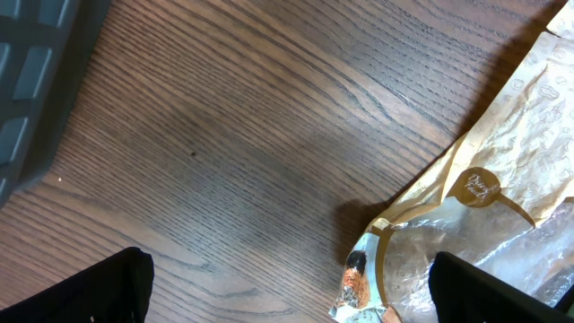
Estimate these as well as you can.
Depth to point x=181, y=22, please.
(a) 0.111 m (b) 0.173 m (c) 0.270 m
(b)

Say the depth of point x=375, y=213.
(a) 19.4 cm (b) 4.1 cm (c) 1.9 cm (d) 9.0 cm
(a)

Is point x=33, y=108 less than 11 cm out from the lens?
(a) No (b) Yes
(a)

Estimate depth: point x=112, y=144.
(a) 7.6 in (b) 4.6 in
(a)

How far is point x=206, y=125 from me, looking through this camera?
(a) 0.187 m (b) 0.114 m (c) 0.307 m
(a)

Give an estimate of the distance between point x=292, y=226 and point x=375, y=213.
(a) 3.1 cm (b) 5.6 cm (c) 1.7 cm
(b)

